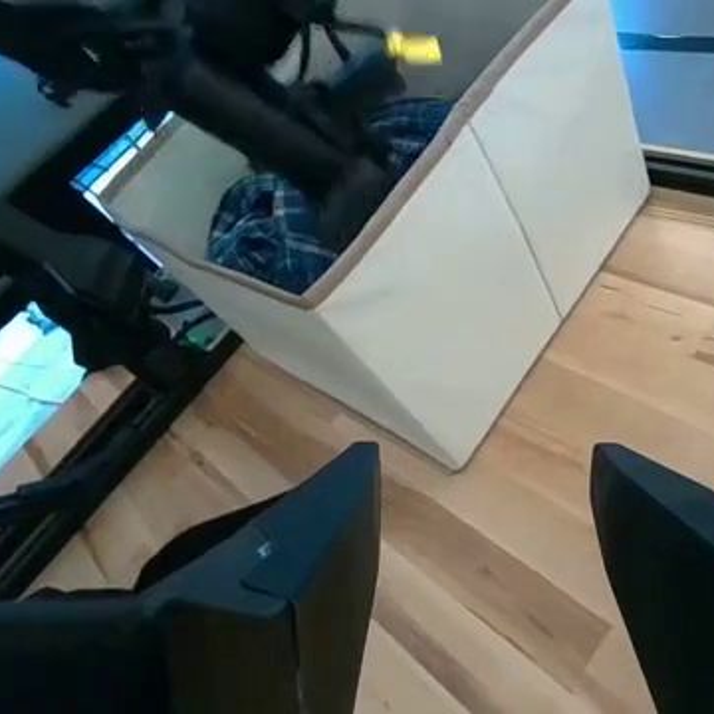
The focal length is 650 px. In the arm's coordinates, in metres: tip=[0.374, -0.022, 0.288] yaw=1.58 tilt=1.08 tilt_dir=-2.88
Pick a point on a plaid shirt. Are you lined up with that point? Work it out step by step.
Plaid shirt: pixel (264, 238)
Where the gripper would land if it went straight down: below the picture
Gap right in the picture ≈ -0.226 m
Gap up in the picture ≈ 0.315 m
Picture right, in the arm's axes = (cos(yaw), sin(yaw)) = (cos(1.58), sin(1.58)) = (-0.009, 1.000)
Picture up, in the arm's axes = (-sin(yaw), cos(yaw)) = (-1.000, -0.009)
Move = gap right * picture right + gap up * picture up = -0.226 * (-0.009, 1.000) + 0.315 * (-1.000, -0.009) = (-0.313, -0.229) m
Target = tip + move = (0.374, -0.022) + (-0.313, -0.229) = (0.061, -0.251) m
Distance to move = sqrt((-0.313)^2 + (-0.229)^2) = 0.388 m
Lined up (within 0.02 m)? 0.388 >= 0.02, so no
